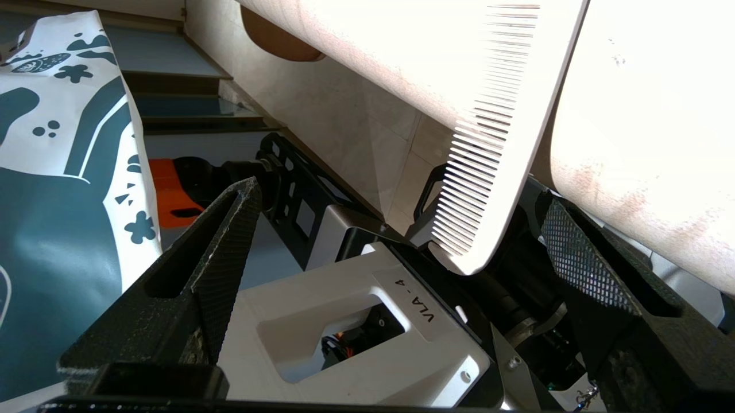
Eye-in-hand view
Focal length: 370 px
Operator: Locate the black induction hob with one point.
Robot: This photo doesn't show any black induction hob.
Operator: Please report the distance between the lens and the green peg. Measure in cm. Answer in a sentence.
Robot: This photo doesn't show any green peg.
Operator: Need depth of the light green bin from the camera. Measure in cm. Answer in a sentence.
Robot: This photo doesn't show any light green bin.
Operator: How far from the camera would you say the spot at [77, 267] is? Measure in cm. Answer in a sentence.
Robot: The distance from the camera to the spot at [77, 267] is 15.4 centimeters.
